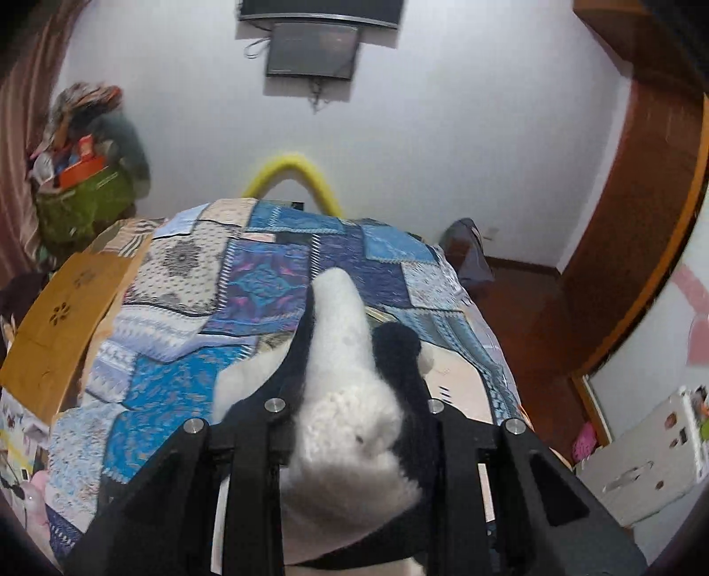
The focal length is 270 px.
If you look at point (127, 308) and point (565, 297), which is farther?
point (565, 297)

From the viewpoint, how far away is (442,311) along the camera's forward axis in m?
0.56

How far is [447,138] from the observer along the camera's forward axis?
122.4 cm

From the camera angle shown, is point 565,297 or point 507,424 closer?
point 507,424

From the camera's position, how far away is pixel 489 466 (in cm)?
6.6

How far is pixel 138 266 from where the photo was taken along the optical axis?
49.2cm

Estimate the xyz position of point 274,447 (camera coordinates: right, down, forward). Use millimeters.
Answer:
(-24, 48, 68)

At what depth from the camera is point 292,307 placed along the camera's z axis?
0.49m

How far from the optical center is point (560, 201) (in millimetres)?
1483

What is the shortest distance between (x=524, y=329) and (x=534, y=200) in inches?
34.26

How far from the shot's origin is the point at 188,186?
1238mm

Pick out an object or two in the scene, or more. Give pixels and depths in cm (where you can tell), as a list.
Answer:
- yellow curved tube (291, 161): 123.5 cm
- garment (350, 399): 8.5 cm
- tan cardboard sheet (62, 319)
- dark wall-mounted screen (313, 53): 85.0 cm

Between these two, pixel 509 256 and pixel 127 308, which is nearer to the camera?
pixel 127 308

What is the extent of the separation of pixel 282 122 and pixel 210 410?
4.173ft

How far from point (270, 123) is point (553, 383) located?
6.274 feet

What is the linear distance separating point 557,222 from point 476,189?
0.83 metres

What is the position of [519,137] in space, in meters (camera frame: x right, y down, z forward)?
(0.954, -0.865, 1.202)

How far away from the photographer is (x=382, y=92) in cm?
105.8
